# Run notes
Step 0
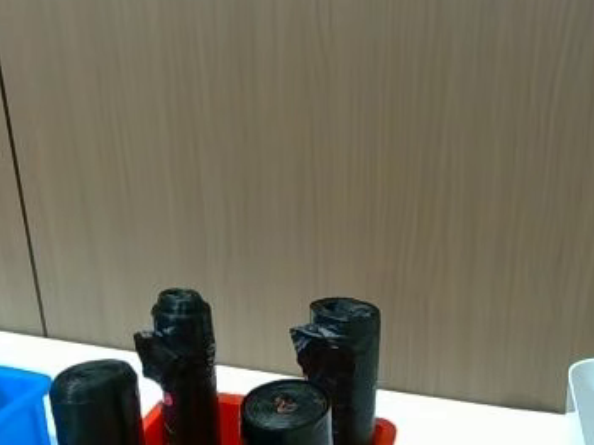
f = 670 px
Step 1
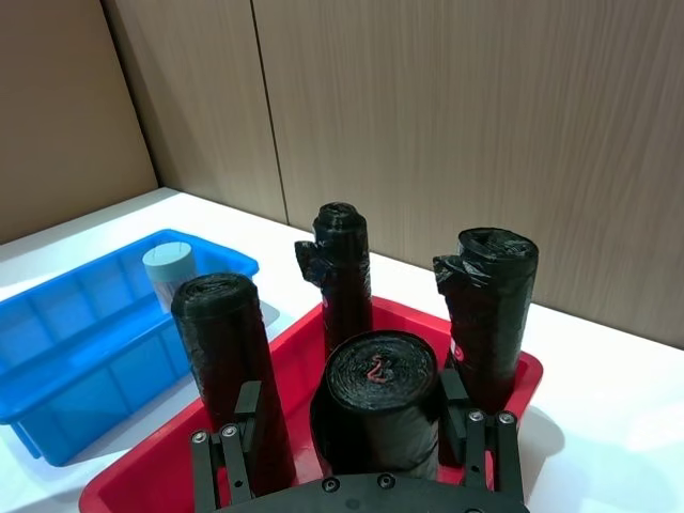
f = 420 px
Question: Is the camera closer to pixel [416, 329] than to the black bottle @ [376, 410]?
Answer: no

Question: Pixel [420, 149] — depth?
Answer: ~46.5 centimetres

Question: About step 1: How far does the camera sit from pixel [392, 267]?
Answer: ~54.4 centimetres

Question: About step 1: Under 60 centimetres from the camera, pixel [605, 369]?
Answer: yes

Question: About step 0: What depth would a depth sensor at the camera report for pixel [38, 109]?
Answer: ~68.7 centimetres

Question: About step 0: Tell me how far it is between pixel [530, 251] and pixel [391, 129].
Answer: ~15.6 centimetres

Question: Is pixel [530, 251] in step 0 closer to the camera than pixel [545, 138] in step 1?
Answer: no

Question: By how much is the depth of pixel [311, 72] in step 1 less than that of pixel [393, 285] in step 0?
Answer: 9.0 centimetres

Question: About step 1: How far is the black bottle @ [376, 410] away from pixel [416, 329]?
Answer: ~19.5 centimetres

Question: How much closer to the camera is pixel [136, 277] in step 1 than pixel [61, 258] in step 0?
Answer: 22.4 centimetres

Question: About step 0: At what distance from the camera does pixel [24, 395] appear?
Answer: ~50.5 centimetres

